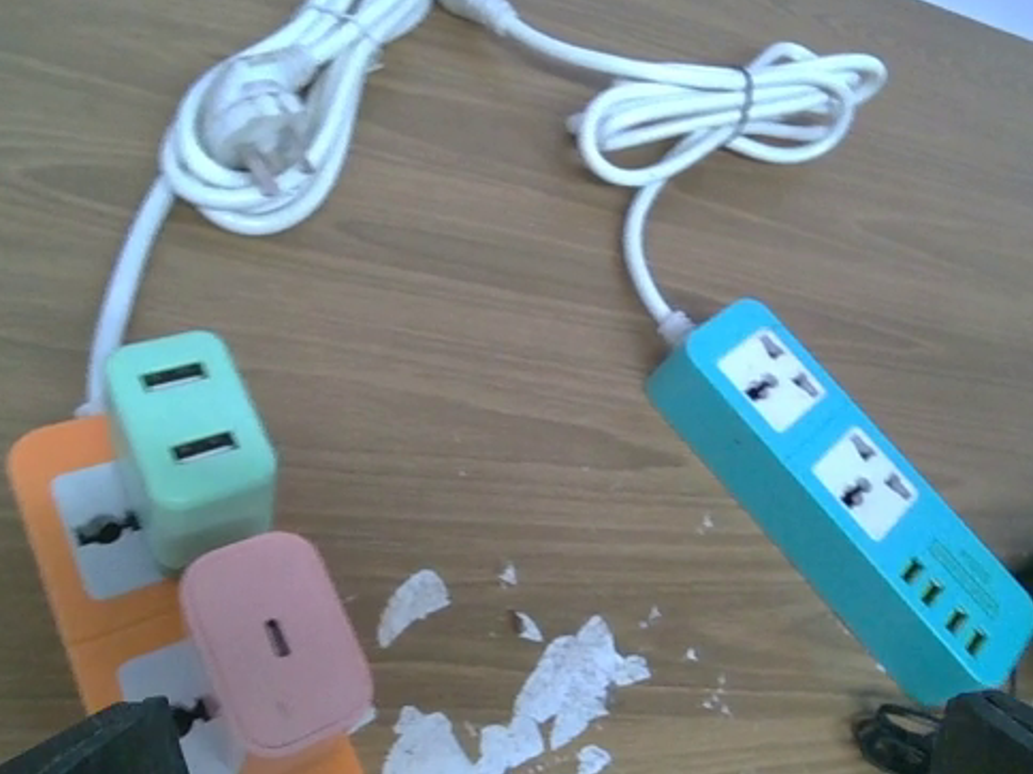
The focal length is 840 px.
Someone ordered these by distance from the lens, farthest first: the plug @ (888, 557), then the green block @ (197, 457). Is that correct or wrong? -> Correct
Should a rope on the plug @ (888, 557) be pulled rightwards to centre it in the frame? -> No
Approaching the green block @ (197, 457) to sweep it apart from the plug @ (888, 557): come at it from the right or left, in camera terms? -> Right
In a re-render with exponential distance fog, which would show stronger contrast, the plug @ (888, 557) or the green block @ (197, 457)? -> The green block
